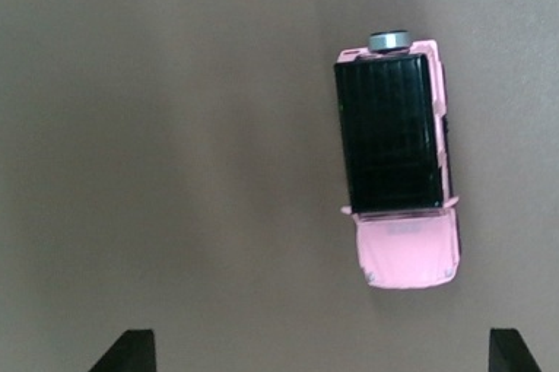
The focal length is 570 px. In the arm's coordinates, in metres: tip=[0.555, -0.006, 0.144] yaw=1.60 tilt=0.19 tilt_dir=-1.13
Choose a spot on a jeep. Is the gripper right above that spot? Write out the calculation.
Jeep: at (396, 165)
Spot straight below the gripper: (377, 219)
Gap right in the image ≈ 0.010 m
Gap up in the image ≈ 0.029 m
Image right, in the arm's axes = (cos(yaw), sin(yaw)) = (cos(1.60), sin(1.60)) = (-0.029, 1.000)
Image up, in the arm's axes = (-sin(yaw), cos(yaw)) = (-1.000, -0.029)
Move = gap right × image right + gap up × image up = 0.010 × (-0.029, 1.000) + 0.029 × (-1.000, -0.029) = (-0.029, 0.009) m
Target = tip + move = (0.555, -0.006) + (-0.029, 0.009) = (0.526, 0.003) m
Length of the move = √((-0.029)² + 0.009²) = 0.030 m
Lined up (within 0.02 m)? 0.030 ≥ 0.02, so no
